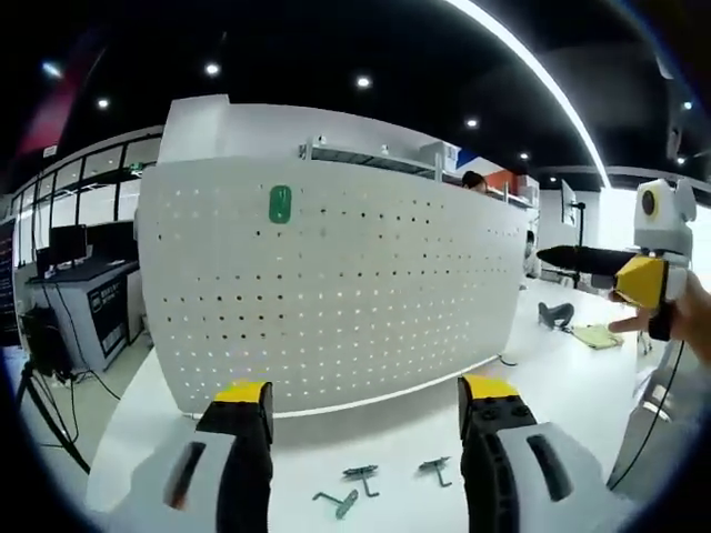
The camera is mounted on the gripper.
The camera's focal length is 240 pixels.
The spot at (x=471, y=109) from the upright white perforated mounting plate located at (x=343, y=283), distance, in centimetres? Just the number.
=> 344.4
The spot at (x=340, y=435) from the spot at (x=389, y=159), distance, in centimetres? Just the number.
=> 249.1
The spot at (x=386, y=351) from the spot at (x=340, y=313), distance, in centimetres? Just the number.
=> 10.4
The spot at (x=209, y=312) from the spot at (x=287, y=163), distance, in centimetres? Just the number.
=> 20.3
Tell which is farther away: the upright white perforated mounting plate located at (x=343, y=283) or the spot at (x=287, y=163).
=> upright white perforated mounting plate located at (x=343, y=283)
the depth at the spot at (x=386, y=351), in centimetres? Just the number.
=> 35.3
